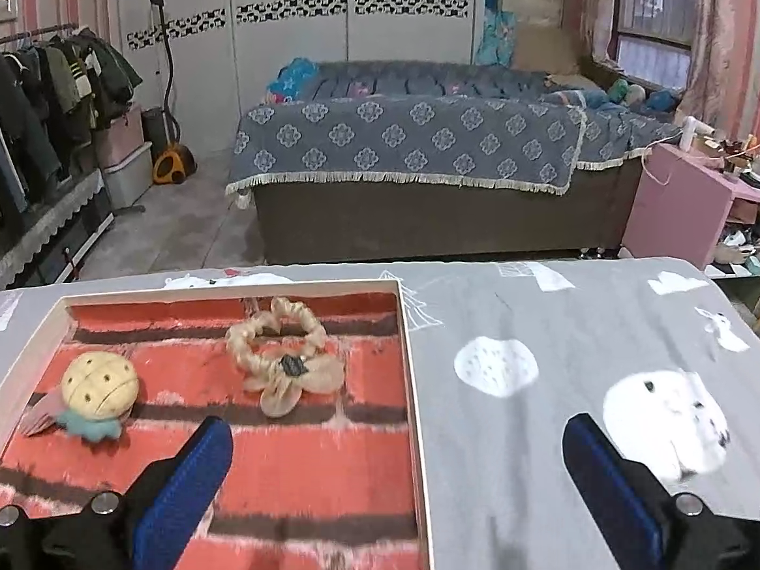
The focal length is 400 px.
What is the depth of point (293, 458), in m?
0.23
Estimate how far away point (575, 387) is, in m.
0.26
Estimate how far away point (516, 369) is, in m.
0.28
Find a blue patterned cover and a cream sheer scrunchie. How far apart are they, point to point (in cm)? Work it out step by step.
Blue patterned cover: at (475, 134), depth ≈ 136.2 cm
Cream sheer scrunchie: at (283, 379), depth ≈ 25.1 cm
Difference in the image plane ≈ 77.1 cm
Depth difference = 136.2 - 25.1 = 111.1 cm
Total distance = sqrt(difference in the image plane^2 + depth difference^2) = sqrt(77.1^2 + 111.1^2) = 135.2 cm
